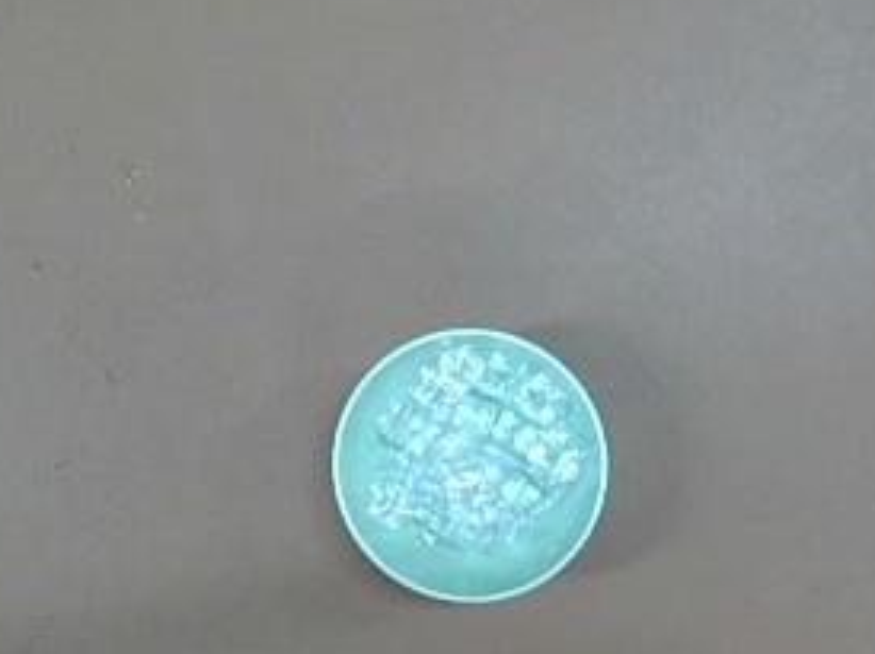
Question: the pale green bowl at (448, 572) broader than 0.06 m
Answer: Yep

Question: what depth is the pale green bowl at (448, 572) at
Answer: 0.619 m

